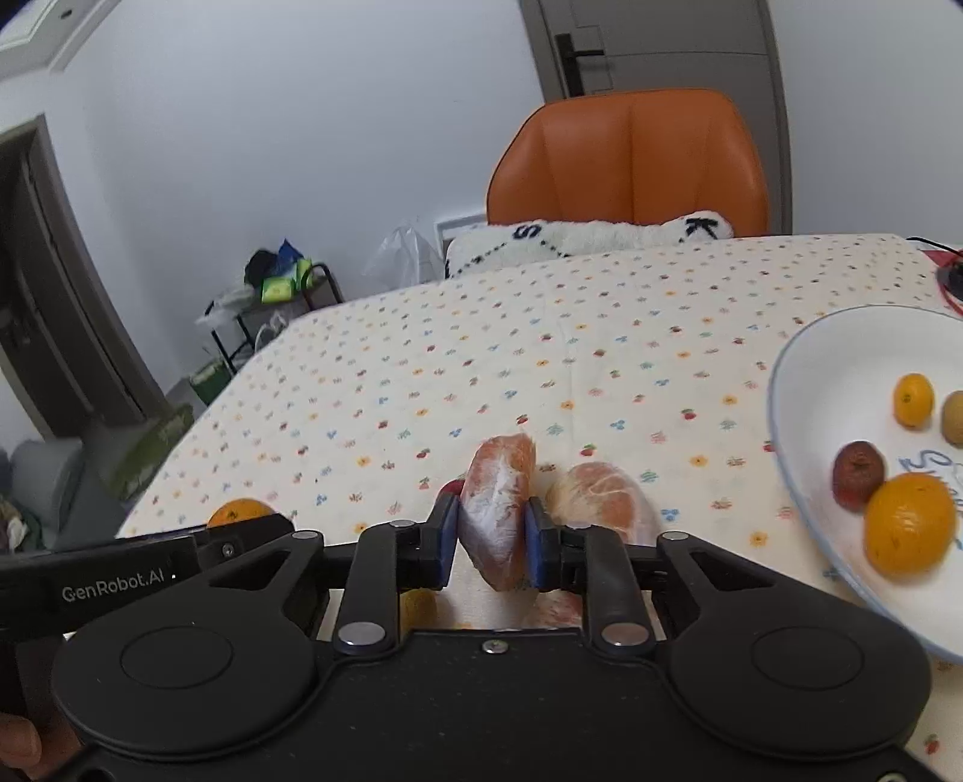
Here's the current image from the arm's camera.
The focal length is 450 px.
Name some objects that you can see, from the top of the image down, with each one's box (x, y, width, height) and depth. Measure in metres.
- gray door: [521, 0, 270, 233], 1.141 m
- orange leather chair: [487, 89, 282, 147], 0.599 m
- white fluffy cushion: [446, 211, 287, 66], 0.705 m
- clear plastic bag: [362, 225, 83, 67], 1.468 m
- clear plastic bag: [195, 283, 63, 51], 1.677 m
- orange fruit: [207, 498, 67, 29], 0.172 m

